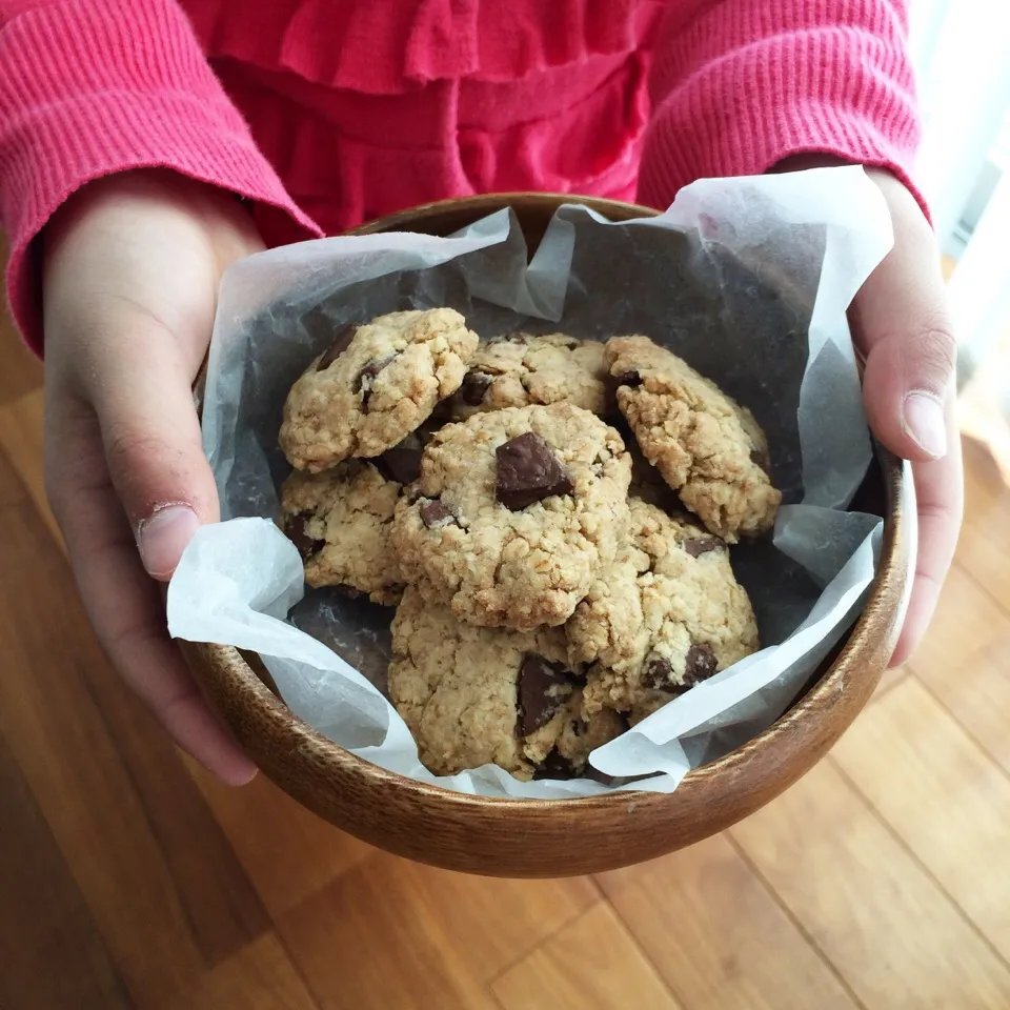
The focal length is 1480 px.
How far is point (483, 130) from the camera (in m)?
0.509
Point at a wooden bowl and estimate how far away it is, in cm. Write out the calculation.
Pixel: (564, 820)
Opposite edges: (280, 783), (895, 620)
Size in pixels = √((895 − 280)² + (783 − 620)²) = 636 px
Real size ≈ 14.5 cm
Distance = focal length × real size ÷ size in pixels = 1480 × 14.5 ÷ 636 = 33.7 cm
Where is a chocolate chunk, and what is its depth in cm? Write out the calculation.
Pixel: (528, 472)
Opposite edges: (495, 453), (571, 490)
Size in pixels = √((571 − 495)² + (490 − 453)²) = 85 px
Real size ≈ 2.1 cm
Distance = focal length × real size ÷ size in pixels = 1480 × 2.1 ÷ 85 = 36.6 cm
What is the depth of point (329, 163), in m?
0.511
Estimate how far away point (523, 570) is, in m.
0.357
